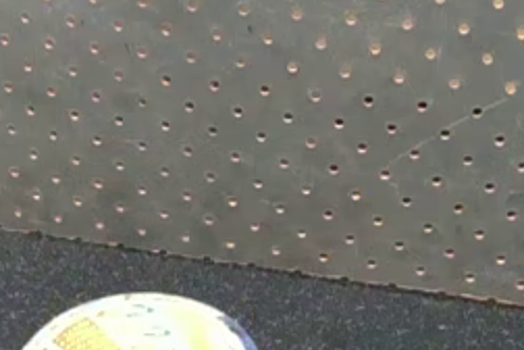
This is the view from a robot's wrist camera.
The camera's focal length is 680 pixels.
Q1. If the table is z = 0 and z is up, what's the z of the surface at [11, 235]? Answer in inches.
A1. It's 0.0 inches up.

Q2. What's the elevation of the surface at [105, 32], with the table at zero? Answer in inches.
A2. Its height is 4.9 inches.

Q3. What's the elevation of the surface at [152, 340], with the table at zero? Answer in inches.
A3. It's 1.3 inches up.

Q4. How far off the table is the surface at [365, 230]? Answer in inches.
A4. It's 1.3 inches up.

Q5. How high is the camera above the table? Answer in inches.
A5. It's 9.3 inches up.

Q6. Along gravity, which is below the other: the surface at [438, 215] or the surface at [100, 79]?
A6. The surface at [438, 215] is lower.

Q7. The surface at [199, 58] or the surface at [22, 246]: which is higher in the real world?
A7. The surface at [199, 58] is higher.

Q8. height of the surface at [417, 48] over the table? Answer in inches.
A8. Its height is 5.1 inches.

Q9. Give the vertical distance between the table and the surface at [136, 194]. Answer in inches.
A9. Its height is 1.4 inches.

